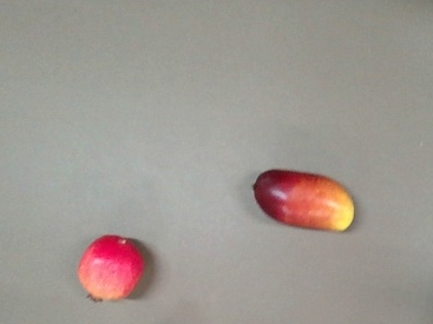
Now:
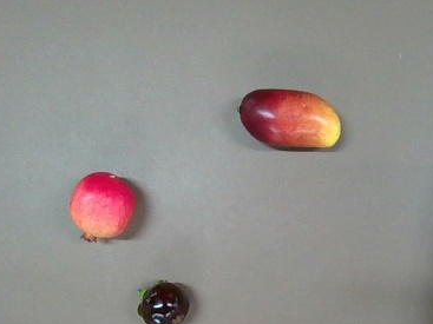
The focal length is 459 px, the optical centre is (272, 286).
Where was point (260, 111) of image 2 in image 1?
[273, 191]
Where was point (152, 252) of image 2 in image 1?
[156, 314]
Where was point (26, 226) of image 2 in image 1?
[37, 277]
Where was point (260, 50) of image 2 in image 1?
[281, 127]
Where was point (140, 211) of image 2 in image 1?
[149, 273]
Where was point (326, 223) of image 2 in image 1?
[332, 302]
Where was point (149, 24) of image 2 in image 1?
[174, 93]
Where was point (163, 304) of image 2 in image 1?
out of view
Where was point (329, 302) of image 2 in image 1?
out of view
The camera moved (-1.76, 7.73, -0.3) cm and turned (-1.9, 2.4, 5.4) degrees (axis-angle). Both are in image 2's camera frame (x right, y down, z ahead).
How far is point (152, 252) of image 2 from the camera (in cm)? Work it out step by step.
Match in image 1: (156, 314)
Lens distortion: small
Without the rotation = (156, 314) rotated by (1.9, -2.4, -5.4) degrees = (138, 311)
Shift in y = 311 − 252 = 59 px
Pixels from centre = 311 − 286 = 25 px
Depth = (focal length × move down − pixels from centre × move ahead) ÷ shift = (459 × 7.73 − 25 × (-0.3)) ÷ 59 = (3548.07 − (-7.5)) ÷ 59 = 3555.57 ÷ 59 = 60.3 cm
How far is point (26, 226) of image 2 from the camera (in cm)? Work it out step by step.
Match in image 1: (37, 277)
Lens distortion: small
Without the rotation = (37, 277) rotated by (1.9, -2.4, -5.4) degrees = (12, 285)
Shift in y = 285 − 226 = 59 px
Pixels from centre = 285 − 286 = -1 px
Depth = (focal length × move down − pixels from centre × move ahead) ÷ shift = (459 × 7.73 − (-1) × (-0.3)) ÷ 59 = (3548.07 − 0.3) ÷ 59 = 3547.77 ÷ 59 = 60.1 cm
